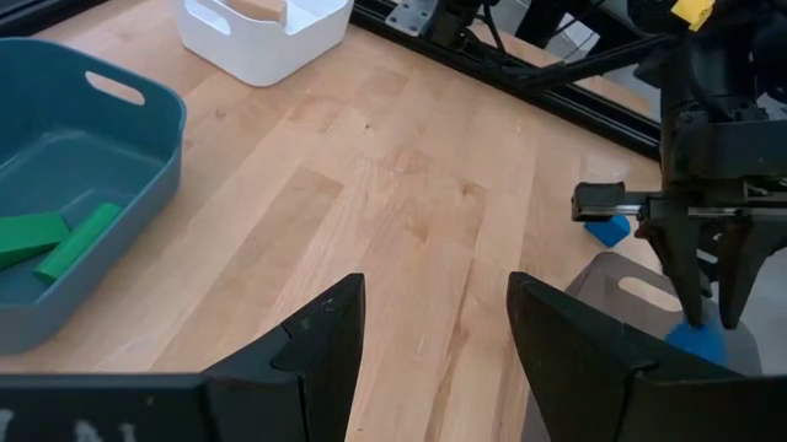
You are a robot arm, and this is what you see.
Q1. How far laterally do the gripper fingers have to travel to be aligned with the grey bin seen at <640, 312>? (in millimetres) Number only. Positive means right.
A1. 200

Q2. vertical offset of the grey bin seen at <640, 312> from the tool axis in the end effector's frame? (in millimetres) Number only. Use signs: + is up.
A2. -133

Q3. Give me the range from the camera to the grey bin seen at <640, 312>. (in millimetres) Number only.
A3. 343

